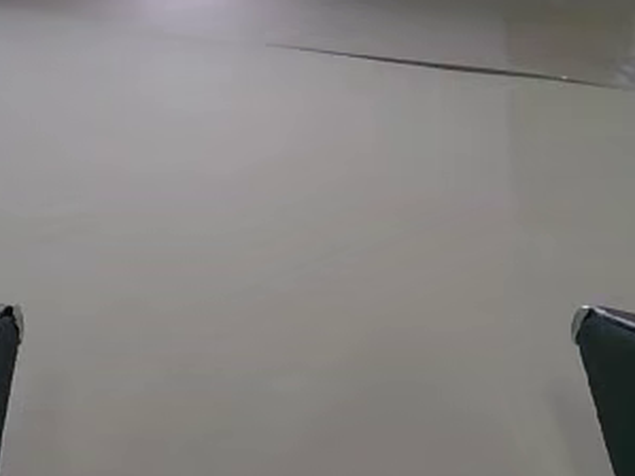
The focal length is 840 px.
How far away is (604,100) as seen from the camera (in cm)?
22.9

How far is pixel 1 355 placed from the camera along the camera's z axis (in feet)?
0.296

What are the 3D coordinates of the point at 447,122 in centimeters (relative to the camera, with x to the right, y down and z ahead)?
(3.1, -2.8, 21.2)

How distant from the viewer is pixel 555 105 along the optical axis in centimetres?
22.4

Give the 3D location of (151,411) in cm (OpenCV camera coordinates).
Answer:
(-2.5, 2.6, 12.4)

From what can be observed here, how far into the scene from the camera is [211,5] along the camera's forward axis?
259mm

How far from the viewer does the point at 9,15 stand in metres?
0.239

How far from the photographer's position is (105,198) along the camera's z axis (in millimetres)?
170

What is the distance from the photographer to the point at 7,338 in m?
0.092

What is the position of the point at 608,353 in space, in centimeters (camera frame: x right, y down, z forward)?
(3.3, 1.4, 10.0)

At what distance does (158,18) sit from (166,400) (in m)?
0.152

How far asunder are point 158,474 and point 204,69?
0.133 metres

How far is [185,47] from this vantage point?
0.760 ft

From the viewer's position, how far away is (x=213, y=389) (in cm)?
12.9
